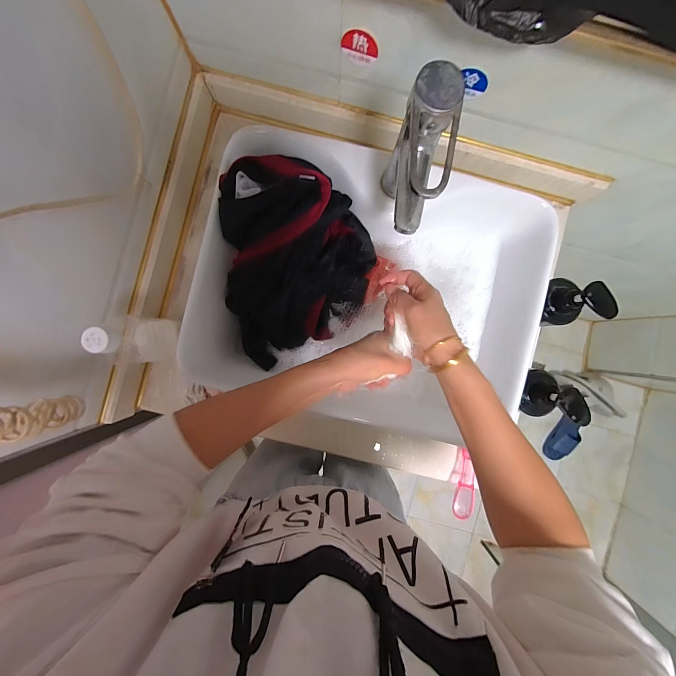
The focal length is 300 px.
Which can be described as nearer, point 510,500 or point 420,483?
point 510,500

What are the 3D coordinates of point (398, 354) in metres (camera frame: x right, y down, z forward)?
(0.068, 0.019, 0.333)

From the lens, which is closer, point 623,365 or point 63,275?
point 63,275

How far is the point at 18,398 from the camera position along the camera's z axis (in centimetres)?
34.2

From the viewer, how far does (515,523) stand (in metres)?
0.27

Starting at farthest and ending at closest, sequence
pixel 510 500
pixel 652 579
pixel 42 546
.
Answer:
pixel 652 579 > pixel 510 500 > pixel 42 546

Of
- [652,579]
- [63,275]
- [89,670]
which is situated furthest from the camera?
[652,579]

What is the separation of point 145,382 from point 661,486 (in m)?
1.90

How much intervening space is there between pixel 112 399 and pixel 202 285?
0.826 feet

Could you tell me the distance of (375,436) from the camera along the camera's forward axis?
1.798 feet

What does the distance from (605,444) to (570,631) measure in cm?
163.2

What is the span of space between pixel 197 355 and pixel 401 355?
30.0 cm

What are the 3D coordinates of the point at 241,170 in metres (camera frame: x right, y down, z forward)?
(-0.123, -0.213, 0.379)

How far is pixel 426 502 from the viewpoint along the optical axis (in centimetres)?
131.2

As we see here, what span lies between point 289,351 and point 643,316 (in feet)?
4.54

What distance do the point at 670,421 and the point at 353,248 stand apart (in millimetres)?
1633

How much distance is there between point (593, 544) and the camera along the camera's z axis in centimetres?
140.4

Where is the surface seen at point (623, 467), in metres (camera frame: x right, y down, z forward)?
(1.303, 0.591, 1.359)

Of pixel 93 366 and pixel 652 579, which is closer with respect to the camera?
pixel 93 366

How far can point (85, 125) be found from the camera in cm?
33.7

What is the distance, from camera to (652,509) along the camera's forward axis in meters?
1.25

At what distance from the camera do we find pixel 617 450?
4.507 feet

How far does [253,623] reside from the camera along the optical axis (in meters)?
0.16
